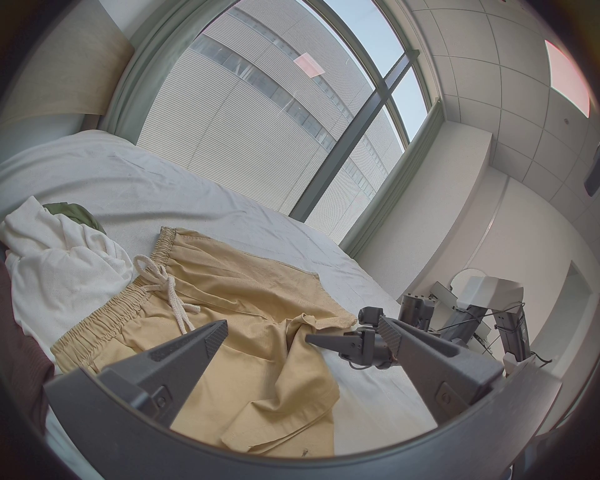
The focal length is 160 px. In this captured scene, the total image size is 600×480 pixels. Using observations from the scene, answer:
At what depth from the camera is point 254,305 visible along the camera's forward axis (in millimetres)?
257

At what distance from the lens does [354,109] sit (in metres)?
1.231

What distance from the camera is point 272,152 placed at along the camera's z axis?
3.693 feet

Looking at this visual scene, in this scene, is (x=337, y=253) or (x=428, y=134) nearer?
(x=337, y=253)

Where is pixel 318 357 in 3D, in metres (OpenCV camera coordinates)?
(0.028, 0.178, 0.217)

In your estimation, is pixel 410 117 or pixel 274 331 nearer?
pixel 274 331

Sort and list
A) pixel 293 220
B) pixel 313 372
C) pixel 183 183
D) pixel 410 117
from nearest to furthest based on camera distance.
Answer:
1. pixel 313 372
2. pixel 183 183
3. pixel 293 220
4. pixel 410 117

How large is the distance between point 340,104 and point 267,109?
0.678 meters

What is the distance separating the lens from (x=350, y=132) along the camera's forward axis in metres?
1.278

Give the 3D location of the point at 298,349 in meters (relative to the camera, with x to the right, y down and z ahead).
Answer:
(-0.001, 0.159, 0.214)

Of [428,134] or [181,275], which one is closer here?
[181,275]

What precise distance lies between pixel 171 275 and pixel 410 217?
2.312m

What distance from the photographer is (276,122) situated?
3.330 feet

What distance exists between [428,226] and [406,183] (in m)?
0.625

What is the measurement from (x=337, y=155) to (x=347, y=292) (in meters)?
1.213

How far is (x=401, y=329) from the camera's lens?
7.4 centimetres

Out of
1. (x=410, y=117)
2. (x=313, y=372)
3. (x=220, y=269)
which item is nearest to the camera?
(x=313, y=372)

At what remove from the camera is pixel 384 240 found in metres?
1.993

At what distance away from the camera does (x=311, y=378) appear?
0.577 ft

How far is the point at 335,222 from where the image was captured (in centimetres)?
182.4

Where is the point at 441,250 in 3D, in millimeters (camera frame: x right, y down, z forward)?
(1869, 112, 1727)

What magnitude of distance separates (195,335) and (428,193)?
2.456m

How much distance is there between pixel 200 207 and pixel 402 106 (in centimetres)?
242.1
